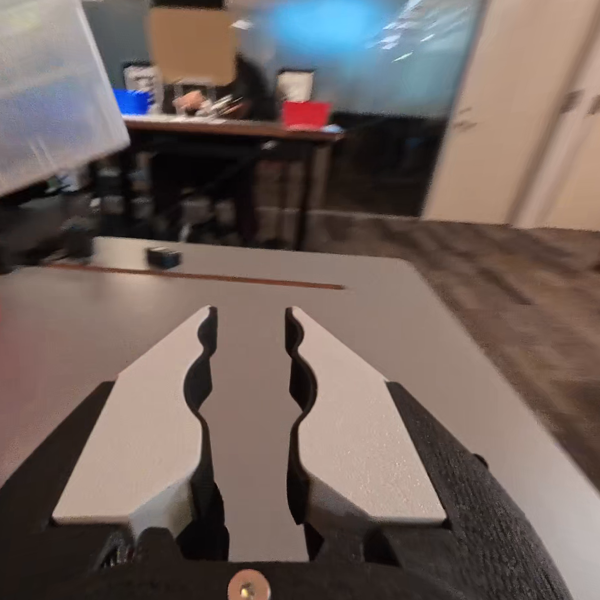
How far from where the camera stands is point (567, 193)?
166.21 inches

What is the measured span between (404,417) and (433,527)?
26mm

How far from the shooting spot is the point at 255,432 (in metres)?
0.32

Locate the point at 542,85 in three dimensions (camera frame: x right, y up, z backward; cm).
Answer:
(210.1, 185.7, -380.9)

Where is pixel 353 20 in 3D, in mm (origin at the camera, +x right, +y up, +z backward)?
(412, 2333, -3476)

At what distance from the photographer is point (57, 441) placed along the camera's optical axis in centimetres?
6.9

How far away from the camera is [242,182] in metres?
2.17

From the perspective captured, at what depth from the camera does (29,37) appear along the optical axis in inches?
5.66

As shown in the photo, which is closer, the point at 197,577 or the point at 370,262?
the point at 197,577

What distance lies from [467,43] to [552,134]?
1187 millimetres

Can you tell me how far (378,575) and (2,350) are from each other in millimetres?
482

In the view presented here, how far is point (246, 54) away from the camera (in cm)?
347.7

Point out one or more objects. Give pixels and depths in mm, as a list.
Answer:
- table (357, 293): 630 mm
- thin brown strip (194, 276): 621 mm
- small dark box (164, 256): 623 mm

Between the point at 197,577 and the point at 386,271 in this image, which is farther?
the point at 386,271

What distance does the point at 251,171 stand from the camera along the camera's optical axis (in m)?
2.23

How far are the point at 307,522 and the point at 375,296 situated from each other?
0.57 m

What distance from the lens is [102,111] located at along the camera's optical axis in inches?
6.64
